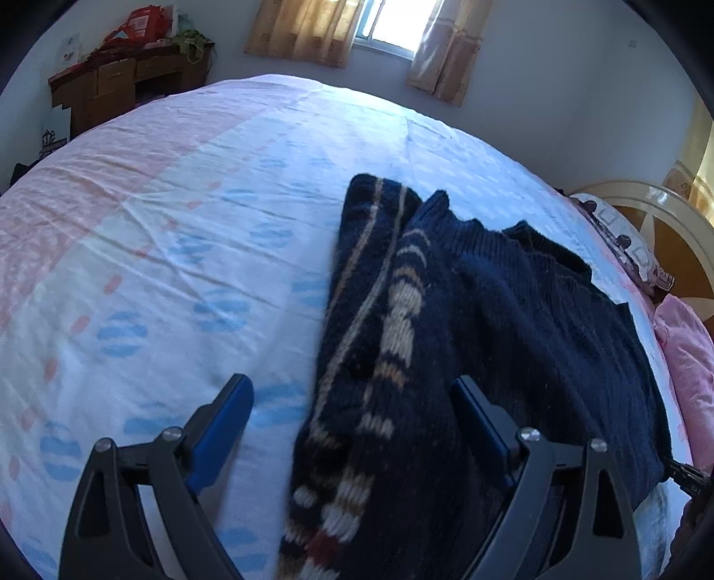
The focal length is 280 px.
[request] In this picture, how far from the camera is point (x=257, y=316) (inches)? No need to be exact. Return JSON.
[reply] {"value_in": 5}
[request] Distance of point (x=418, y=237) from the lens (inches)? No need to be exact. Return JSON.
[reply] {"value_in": 6}
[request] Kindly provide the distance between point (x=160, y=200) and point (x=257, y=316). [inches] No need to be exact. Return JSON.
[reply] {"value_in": 5}
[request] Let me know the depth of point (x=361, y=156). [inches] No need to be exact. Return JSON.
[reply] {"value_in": 12}
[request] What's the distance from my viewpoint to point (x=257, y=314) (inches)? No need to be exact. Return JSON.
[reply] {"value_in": 5}
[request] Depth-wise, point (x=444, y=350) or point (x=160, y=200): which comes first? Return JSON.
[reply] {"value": "point (x=444, y=350)"}
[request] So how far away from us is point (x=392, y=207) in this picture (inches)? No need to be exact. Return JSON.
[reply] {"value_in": 7}
